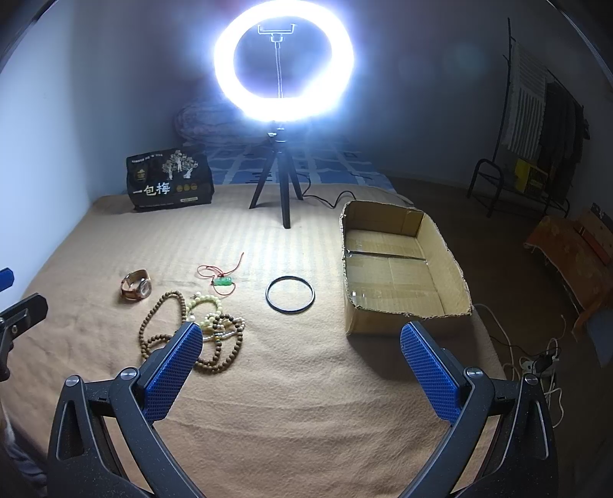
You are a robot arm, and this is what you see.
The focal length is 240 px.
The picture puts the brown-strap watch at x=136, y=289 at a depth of 11.9 inches.
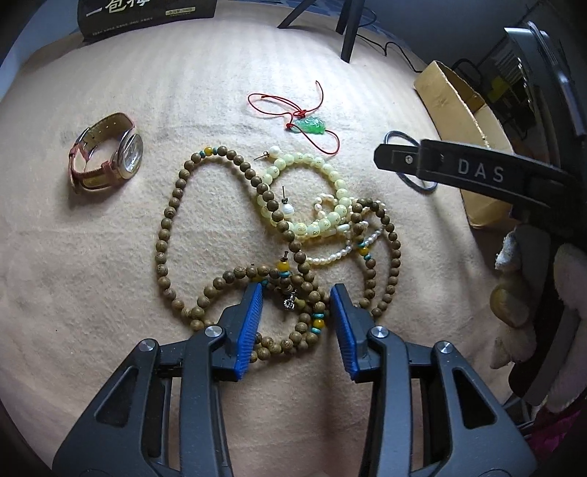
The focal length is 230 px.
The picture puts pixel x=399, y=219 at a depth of 6.4 inches.
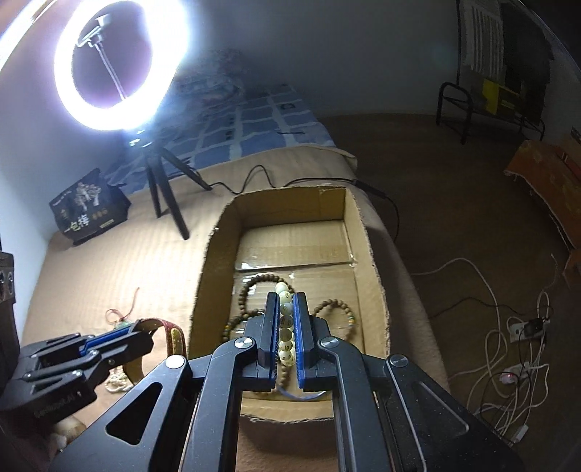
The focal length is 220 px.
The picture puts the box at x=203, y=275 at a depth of 9.1 inches.
